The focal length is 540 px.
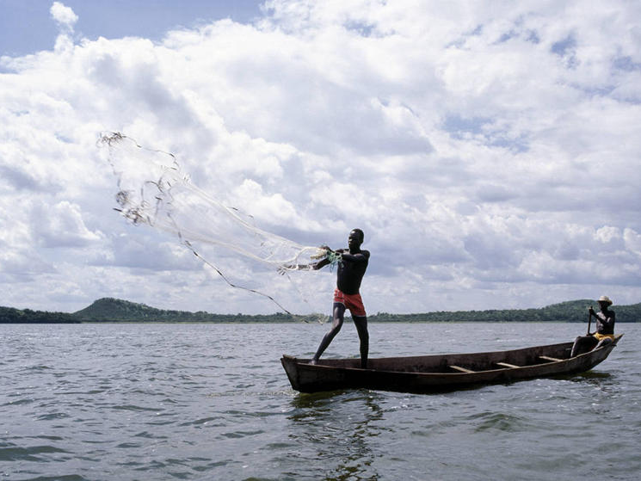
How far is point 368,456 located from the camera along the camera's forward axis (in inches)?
283

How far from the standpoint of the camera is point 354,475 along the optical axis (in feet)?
21.1

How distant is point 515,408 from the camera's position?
10.3 m

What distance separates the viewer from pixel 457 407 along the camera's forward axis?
10.5 metres

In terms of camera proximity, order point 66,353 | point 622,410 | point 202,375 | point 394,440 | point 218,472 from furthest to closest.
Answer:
point 66,353, point 202,375, point 622,410, point 394,440, point 218,472

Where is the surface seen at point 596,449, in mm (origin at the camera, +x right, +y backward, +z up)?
(3949, -7579, -2994)

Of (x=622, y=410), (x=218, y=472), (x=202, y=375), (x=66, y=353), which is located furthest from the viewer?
(x=66, y=353)

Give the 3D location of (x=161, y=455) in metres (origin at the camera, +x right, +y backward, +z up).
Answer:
(-2.17, -7.34, -2.94)

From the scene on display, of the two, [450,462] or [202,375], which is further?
[202,375]

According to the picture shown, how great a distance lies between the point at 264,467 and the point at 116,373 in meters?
11.6

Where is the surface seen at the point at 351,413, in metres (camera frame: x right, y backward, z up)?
(0.57, -9.79, -3.17)

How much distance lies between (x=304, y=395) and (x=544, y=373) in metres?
6.70

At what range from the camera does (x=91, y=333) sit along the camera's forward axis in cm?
7324

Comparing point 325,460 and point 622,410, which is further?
point 622,410

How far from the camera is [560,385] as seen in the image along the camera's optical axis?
528 inches

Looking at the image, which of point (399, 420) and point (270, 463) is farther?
point (399, 420)

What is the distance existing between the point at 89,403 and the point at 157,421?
8.42 ft

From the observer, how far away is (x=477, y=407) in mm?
10479

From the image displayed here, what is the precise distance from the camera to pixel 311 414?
31.8ft

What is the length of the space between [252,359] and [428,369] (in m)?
10.1

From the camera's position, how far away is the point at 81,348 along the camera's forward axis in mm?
32785

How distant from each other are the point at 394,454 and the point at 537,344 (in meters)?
31.4

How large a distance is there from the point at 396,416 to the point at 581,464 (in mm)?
3415
